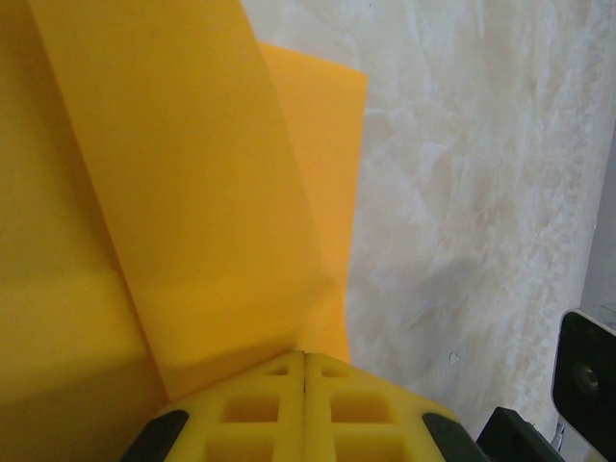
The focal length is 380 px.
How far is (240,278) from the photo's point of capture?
75 mm

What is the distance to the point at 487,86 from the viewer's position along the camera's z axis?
0.16 m

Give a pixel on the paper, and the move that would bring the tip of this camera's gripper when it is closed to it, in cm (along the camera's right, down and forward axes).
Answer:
(193, 192), offset (-1.9, -4.1, -2.9)

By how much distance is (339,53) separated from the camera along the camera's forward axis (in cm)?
9.1

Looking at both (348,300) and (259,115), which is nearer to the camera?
(259,115)

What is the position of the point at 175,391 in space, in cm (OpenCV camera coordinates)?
(-2.3, 2.9, 6.9)

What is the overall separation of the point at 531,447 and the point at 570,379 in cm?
3.4

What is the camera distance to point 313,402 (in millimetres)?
67

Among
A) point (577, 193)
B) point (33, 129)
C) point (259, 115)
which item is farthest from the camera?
point (577, 193)

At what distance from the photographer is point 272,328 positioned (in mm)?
83

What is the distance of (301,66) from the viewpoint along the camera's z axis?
3.12 inches

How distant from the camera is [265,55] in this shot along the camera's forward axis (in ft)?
0.24

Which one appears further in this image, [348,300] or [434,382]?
[434,382]

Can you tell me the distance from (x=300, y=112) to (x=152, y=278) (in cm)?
4.5

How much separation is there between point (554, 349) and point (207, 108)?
0.47m

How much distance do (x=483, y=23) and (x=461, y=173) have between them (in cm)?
5.9

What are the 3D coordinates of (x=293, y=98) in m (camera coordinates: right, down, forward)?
(-0.002, -0.028, 0.078)

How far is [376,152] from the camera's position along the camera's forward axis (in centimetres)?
10.9
